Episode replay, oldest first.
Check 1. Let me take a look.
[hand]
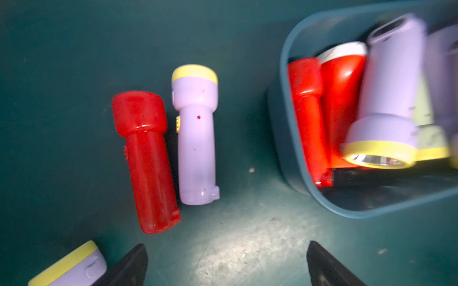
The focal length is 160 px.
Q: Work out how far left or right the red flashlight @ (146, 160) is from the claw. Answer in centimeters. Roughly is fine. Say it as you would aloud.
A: left: seven centimetres
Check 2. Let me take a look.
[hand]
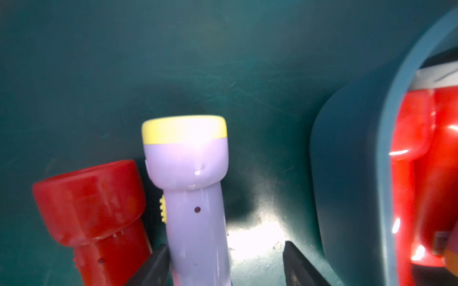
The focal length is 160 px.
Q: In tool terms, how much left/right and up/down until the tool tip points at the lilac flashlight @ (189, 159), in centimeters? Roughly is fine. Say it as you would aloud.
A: left: two centimetres; up: five centimetres
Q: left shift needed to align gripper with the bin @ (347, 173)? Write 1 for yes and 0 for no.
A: 0
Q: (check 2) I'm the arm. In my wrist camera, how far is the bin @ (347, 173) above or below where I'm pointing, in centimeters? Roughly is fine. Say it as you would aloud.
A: up: five centimetres
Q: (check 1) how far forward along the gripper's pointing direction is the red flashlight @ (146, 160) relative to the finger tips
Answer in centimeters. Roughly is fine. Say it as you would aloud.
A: six centimetres
